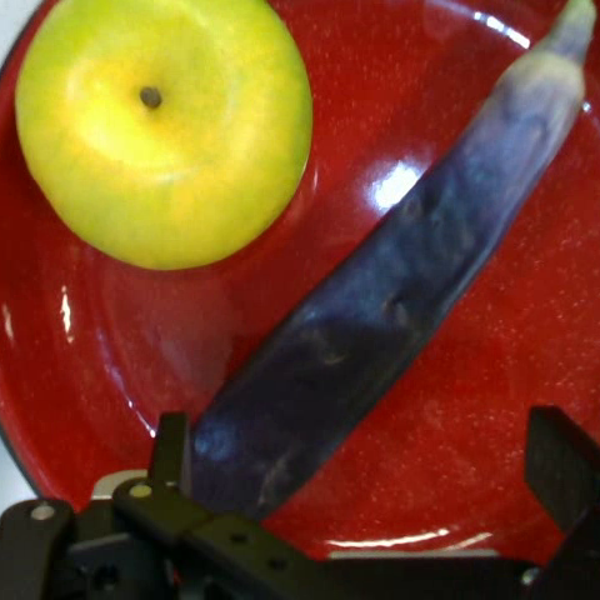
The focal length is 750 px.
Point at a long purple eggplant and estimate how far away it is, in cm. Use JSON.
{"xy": [326, 365], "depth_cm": 22.4}
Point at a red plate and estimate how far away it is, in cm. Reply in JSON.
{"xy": [90, 344], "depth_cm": 26.7}
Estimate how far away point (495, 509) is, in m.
0.251
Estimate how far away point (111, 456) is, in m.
0.260
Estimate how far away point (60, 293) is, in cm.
26.5
